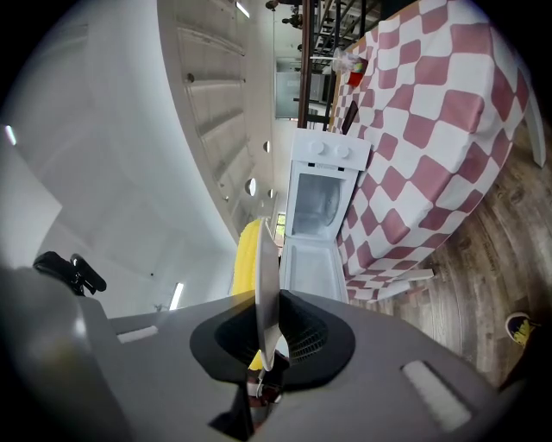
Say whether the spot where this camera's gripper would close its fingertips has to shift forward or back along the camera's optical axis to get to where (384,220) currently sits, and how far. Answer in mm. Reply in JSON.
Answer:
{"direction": "forward", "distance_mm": 176}

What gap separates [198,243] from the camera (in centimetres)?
301.3

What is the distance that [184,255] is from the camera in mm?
2705

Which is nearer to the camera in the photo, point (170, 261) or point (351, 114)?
point (351, 114)

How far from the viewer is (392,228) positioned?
25.2cm

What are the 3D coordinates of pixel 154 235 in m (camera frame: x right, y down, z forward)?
(-2.500, 0.246, 2.107)

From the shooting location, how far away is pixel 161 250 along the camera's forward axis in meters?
2.236

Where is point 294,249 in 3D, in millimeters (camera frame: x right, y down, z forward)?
(78, 113, 544)

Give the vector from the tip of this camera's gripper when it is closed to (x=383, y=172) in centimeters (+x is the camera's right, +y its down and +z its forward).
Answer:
(30.2, -19.4, 17.9)

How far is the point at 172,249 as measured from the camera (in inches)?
97.00

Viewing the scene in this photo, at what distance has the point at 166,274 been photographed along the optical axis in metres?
2.199

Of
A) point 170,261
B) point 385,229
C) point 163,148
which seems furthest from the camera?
point 170,261

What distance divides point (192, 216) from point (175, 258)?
1248 mm

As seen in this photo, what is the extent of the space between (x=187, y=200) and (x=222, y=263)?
1843mm

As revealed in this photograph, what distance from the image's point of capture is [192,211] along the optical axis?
2076 millimetres

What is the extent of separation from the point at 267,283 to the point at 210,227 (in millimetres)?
2651

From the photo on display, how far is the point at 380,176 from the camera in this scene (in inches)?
11.74

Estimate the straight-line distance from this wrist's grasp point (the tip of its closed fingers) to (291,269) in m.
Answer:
0.389

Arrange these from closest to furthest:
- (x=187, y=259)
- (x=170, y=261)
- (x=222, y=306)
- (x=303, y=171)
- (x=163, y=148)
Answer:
(x=222, y=306) < (x=303, y=171) < (x=163, y=148) < (x=170, y=261) < (x=187, y=259)

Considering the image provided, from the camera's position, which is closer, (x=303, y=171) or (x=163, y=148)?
(x=303, y=171)

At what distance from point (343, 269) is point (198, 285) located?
3.189 meters

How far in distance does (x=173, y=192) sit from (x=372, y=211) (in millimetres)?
2384

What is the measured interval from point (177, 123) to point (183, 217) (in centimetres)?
174.6

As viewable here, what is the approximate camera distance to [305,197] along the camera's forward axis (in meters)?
0.726

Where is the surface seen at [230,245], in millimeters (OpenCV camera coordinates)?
(-1062, 522, 2931)

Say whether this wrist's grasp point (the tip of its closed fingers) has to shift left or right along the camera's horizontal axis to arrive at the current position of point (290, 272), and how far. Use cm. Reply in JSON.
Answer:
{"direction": "right", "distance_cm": 5.9}
